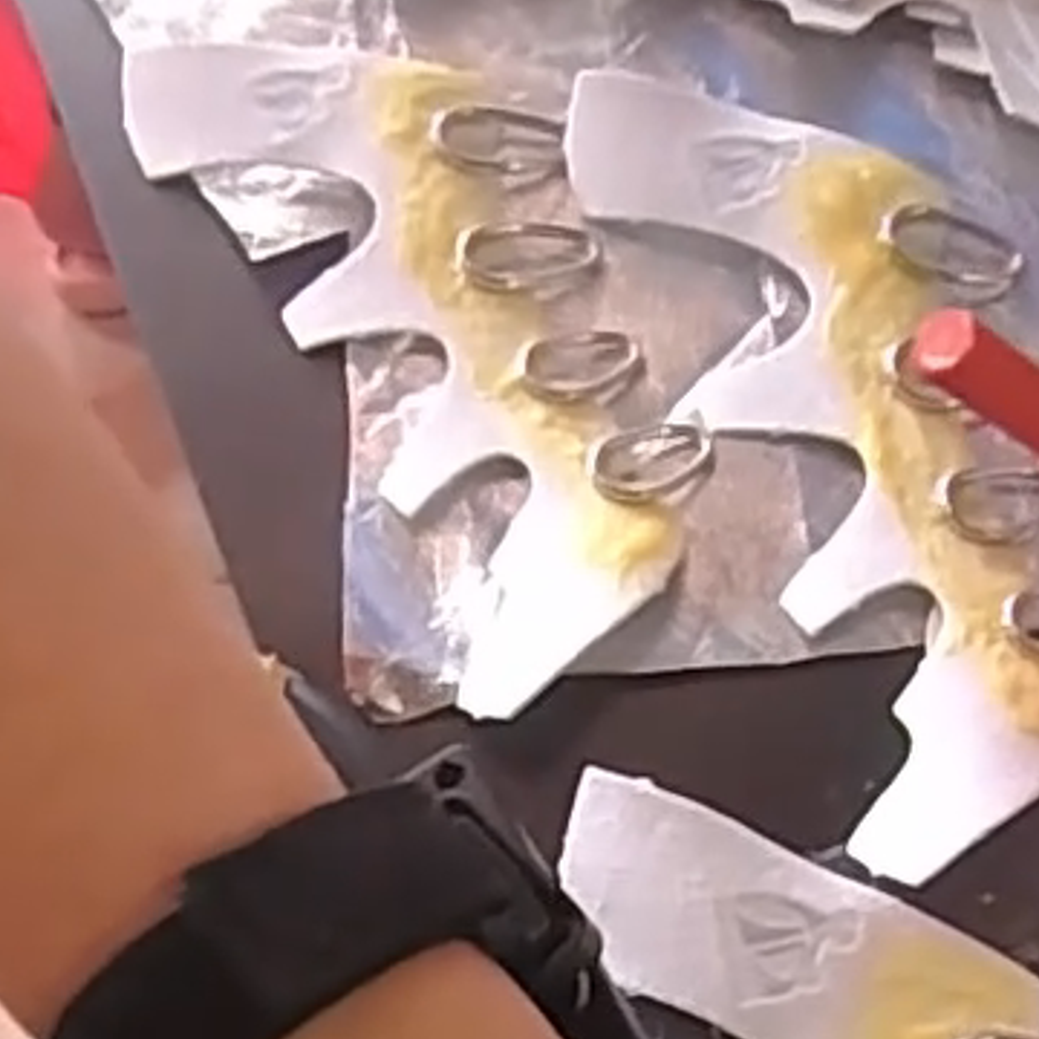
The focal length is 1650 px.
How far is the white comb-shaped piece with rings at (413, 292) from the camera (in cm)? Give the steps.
Endpoints: (142, 46), (531, 702)
Physical size ≈ 17.5 cm
Size in the image = √((531 - 142)² + (702 - 46)²) = 763 px
Depth = focal length × physical size / size in the image = 1650 × 17.5 / 763 = 37.8 cm
